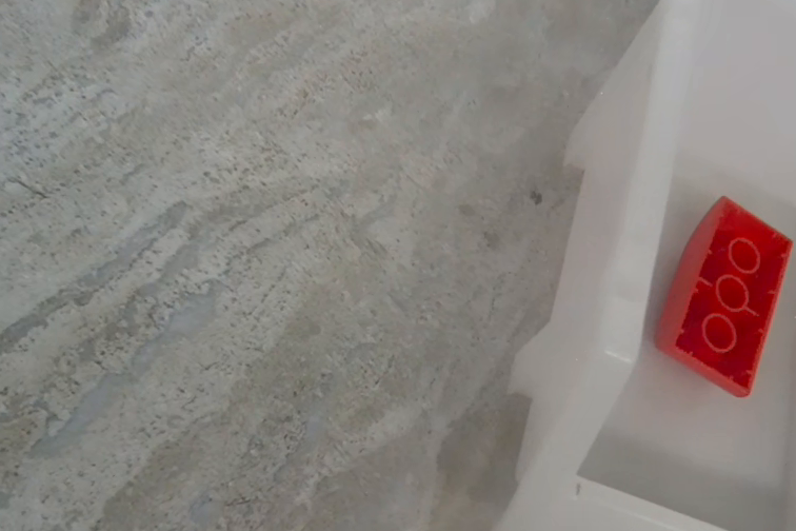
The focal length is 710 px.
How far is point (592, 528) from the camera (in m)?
0.192
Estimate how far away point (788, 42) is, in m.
0.235
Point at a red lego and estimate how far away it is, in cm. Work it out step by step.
Position in the image: (725, 281)
Edge pixels: (699, 372), (754, 215)
Size in the image = √((754 − 699)² + (372 − 215)²) = 166 px
Real size ≈ 6.3 cm
Distance from the camera = focal length × real size / size in the image = 710 × 6.3 / 166 = 26.9 cm
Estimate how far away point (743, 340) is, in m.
0.250
